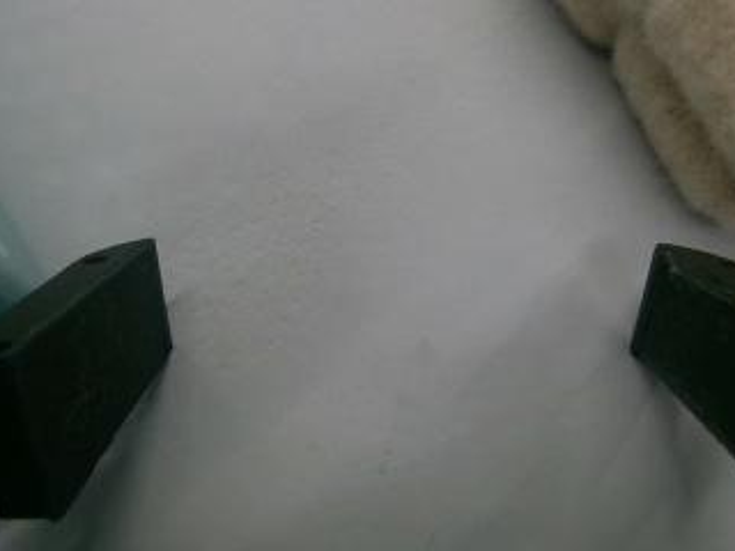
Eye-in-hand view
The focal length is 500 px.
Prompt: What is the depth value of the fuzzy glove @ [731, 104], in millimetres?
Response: 93 mm

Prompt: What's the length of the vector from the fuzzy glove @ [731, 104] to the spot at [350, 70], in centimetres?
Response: 8.2 cm

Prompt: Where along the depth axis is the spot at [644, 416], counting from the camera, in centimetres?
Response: 9.2 cm

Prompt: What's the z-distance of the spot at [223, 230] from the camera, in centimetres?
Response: 10.5 cm

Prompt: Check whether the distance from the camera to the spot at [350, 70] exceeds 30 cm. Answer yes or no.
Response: No

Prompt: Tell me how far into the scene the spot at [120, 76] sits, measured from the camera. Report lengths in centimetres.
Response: 12.2 cm

